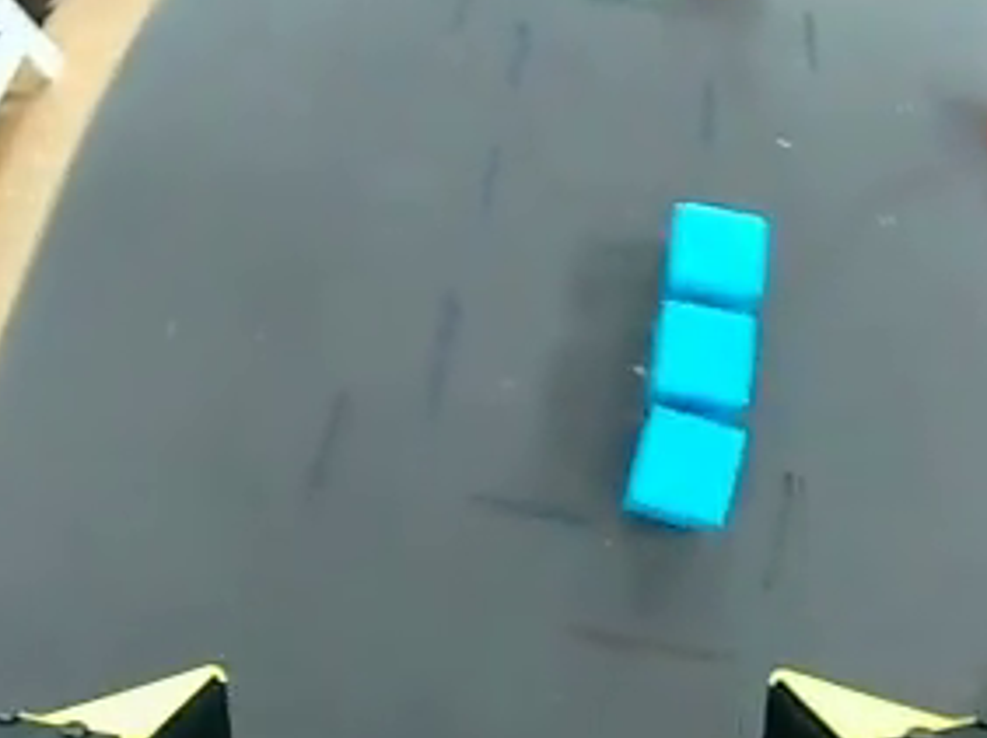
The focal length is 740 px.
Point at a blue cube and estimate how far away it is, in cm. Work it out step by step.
Pixel: (684, 477)
Edge pixels: (672, 522), (700, 417)
Apparent size = √((700 - 672)² + (522 - 417)²) = 109 px
True size ≈ 3.3 cm
Depth = focal length · true size / apparent size = 740 · 3.3 / 109 = 22.4 cm
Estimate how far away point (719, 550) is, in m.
0.239
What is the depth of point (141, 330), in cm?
28.4
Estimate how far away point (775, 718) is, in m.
0.095
